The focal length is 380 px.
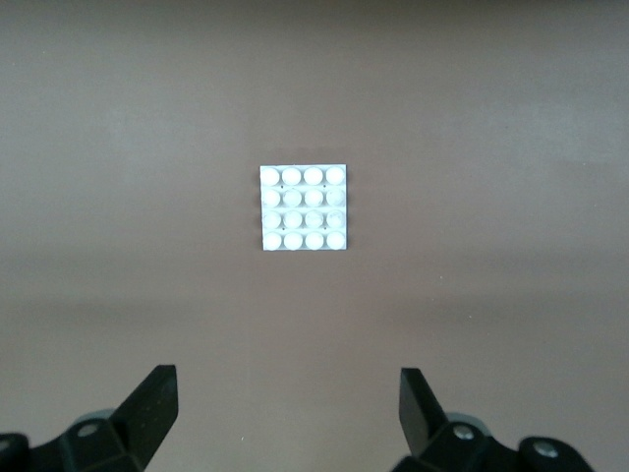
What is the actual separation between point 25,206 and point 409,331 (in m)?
0.633

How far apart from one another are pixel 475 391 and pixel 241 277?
419 millimetres

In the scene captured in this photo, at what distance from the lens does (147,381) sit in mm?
159

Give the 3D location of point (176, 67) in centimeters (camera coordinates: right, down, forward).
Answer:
(-20.5, -24.8, 55.0)

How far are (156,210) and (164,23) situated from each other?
272mm

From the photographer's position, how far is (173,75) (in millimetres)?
552

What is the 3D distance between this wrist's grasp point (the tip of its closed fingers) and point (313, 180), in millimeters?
421

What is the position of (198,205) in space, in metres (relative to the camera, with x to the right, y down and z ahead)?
(-0.182, -0.050, 0.580)

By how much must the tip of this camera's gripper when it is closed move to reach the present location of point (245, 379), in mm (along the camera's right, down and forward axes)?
(-107, 172, 457)

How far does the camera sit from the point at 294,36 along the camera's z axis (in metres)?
0.539

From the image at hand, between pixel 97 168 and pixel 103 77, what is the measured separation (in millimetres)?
134

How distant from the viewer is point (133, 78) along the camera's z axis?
0.554 m

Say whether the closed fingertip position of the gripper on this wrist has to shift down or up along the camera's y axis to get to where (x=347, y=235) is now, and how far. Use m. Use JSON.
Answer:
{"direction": "up", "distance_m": 0.063}

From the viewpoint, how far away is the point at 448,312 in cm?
59.3

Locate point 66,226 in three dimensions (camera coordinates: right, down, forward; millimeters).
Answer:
(-393, -17, 591)

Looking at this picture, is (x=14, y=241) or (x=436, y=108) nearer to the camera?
(x=436, y=108)

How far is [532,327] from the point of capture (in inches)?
23.32

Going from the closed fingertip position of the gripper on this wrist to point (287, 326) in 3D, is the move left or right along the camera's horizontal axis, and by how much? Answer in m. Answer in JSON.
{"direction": "left", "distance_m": 0.036}

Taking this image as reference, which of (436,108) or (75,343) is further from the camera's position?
(75,343)

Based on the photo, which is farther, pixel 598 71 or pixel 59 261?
pixel 59 261

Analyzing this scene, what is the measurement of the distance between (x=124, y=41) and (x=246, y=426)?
0.628 m

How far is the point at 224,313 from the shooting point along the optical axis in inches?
23.82

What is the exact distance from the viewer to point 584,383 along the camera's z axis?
0.603 meters

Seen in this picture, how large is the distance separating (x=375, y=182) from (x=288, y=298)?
0.224m

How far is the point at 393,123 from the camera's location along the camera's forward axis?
1.815 ft
